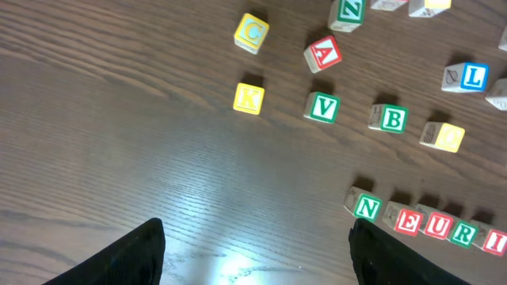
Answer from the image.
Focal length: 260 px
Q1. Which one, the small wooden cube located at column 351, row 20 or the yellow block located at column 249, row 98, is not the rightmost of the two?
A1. The yellow block.

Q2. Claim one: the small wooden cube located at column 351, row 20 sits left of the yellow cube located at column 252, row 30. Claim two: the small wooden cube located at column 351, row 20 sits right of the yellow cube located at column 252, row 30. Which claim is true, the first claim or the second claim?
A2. The second claim.

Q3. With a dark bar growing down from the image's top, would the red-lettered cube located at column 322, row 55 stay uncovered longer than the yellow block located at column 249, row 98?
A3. No.

